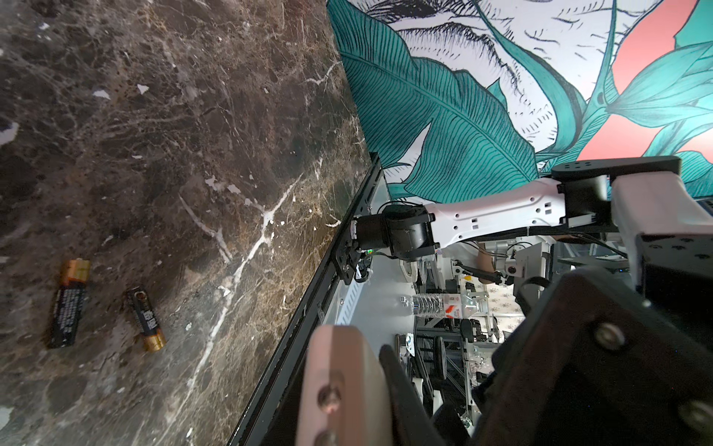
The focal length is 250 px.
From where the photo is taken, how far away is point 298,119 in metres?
0.38

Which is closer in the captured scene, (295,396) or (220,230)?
(295,396)

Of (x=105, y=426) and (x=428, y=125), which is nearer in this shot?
(x=105, y=426)

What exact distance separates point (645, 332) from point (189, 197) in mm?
265

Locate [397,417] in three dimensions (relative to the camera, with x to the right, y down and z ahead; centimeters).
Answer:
(1.2, 4.7, 6.2)

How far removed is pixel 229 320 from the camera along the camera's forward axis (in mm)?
231

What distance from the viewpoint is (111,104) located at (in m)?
0.17

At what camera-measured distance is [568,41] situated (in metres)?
0.49

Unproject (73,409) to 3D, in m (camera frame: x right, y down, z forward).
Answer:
(-0.152, 0.101, 0.138)

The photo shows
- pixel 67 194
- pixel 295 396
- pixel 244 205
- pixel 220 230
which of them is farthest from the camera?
pixel 244 205

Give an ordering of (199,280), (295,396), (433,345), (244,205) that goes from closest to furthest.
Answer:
(295,396) → (199,280) → (244,205) → (433,345)

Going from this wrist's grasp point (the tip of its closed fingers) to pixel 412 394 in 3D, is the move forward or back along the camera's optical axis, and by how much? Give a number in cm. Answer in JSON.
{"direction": "back", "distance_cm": 2.8}

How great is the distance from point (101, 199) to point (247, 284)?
0.13m

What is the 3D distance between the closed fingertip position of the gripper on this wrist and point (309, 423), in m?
0.04

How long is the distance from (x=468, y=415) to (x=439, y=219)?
0.36 metres

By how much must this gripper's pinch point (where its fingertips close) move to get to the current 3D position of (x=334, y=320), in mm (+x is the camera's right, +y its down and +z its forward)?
(-22, 103, 298)

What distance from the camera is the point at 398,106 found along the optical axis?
64.2 cm

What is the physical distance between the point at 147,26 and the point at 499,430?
305 millimetres

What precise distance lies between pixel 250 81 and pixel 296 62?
0.13 meters

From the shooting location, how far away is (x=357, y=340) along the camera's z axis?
66 millimetres

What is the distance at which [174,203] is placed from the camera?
200mm

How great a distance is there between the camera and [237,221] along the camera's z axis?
0.25 metres

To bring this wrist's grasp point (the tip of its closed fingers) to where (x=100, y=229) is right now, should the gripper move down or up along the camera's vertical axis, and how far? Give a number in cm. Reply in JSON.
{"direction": "up", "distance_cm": 4.3}

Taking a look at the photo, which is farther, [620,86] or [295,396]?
[620,86]

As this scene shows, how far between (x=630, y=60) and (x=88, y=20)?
2.607ft

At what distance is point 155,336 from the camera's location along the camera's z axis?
16.9 cm

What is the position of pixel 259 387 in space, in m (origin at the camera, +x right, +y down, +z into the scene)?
(-0.026, 0.047, 0.072)
